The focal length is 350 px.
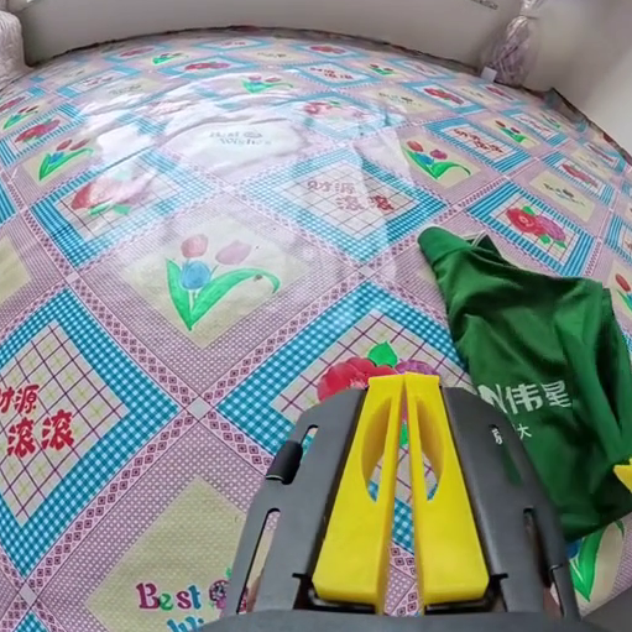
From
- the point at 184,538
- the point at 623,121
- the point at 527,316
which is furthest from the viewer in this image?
the point at 623,121

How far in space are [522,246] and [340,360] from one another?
38.5cm

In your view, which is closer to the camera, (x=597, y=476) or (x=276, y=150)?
(x=597, y=476)

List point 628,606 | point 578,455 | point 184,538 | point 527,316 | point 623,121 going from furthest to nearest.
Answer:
point 623,121
point 628,606
point 527,316
point 578,455
point 184,538

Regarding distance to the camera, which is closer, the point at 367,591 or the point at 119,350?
the point at 367,591

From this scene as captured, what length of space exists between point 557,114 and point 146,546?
1.943m

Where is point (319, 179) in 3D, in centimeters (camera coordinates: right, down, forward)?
(-0.2, -21.2, 53.4)

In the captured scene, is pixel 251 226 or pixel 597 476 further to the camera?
pixel 251 226

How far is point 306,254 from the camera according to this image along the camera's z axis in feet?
1.398

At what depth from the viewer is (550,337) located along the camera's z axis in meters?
0.349

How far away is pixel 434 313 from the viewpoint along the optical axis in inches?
15.13

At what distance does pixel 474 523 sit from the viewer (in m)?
0.061

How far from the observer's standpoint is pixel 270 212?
0.472 meters

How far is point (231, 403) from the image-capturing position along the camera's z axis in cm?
30.3

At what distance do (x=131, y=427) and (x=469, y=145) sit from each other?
832mm

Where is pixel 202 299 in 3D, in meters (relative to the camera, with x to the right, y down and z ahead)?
(-0.122, -0.020, 0.372)

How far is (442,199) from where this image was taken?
54.3 centimetres

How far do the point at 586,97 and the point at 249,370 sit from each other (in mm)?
1911

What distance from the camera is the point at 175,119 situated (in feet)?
2.118

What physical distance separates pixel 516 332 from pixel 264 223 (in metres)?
0.341

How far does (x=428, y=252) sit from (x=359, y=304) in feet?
0.412

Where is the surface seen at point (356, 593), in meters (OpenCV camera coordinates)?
(0.005, 0.053, 0.053)

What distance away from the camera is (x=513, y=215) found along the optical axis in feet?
1.820
